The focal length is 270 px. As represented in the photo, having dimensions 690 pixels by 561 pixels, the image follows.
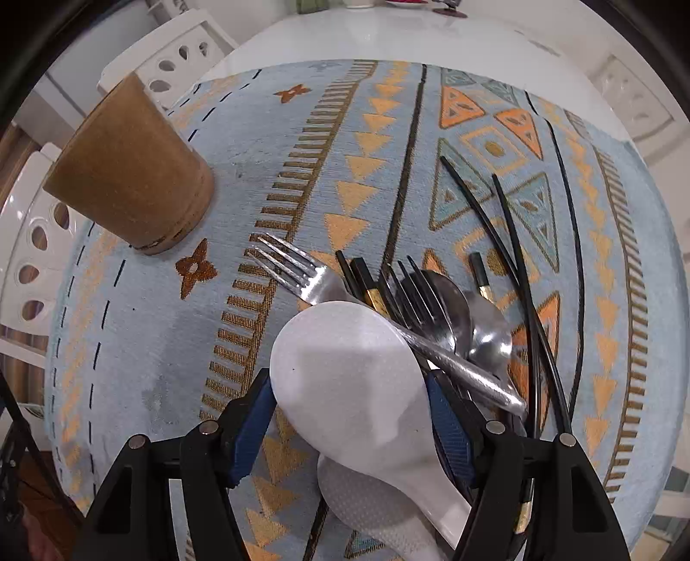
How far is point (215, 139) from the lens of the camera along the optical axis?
20.2 cm

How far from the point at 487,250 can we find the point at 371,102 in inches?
6.53

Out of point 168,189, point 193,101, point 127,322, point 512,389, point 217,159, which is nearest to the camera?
point 512,389

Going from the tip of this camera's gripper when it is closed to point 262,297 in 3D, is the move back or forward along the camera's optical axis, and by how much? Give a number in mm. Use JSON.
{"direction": "forward", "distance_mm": 22}

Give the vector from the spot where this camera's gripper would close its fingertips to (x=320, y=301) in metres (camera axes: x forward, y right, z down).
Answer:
(0.015, -0.015, -0.039)

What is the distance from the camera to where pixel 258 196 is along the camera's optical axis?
171 millimetres

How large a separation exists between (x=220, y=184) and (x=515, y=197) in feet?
0.732

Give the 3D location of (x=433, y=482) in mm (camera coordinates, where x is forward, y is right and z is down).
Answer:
(94, 38, 77)

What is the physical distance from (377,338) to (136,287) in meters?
0.199

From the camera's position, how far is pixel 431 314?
0.413ft

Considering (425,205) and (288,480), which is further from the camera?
(425,205)

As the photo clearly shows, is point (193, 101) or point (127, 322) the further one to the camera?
point (193, 101)

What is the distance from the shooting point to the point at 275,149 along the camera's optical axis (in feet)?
0.600

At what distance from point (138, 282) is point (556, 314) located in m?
0.306

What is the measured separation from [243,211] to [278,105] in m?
0.136

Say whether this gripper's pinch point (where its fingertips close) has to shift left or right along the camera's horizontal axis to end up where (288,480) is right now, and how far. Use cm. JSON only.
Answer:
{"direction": "left", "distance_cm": 3.3}

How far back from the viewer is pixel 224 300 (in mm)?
155

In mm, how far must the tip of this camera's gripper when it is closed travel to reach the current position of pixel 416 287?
57

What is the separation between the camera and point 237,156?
0.618 feet

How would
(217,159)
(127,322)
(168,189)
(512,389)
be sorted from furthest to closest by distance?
(217,159)
(127,322)
(168,189)
(512,389)

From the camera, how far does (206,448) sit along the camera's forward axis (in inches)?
2.45

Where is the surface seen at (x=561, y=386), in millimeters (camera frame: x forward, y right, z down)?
(109, 121, 45)

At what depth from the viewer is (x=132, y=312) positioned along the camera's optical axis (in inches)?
6.52

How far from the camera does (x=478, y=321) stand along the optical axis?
12.3 centimetres

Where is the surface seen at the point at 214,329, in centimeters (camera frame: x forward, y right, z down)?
(15.1, -8.2, 1.4)

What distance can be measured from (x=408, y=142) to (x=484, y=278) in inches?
4.58

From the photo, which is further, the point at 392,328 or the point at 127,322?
the point at 127,322
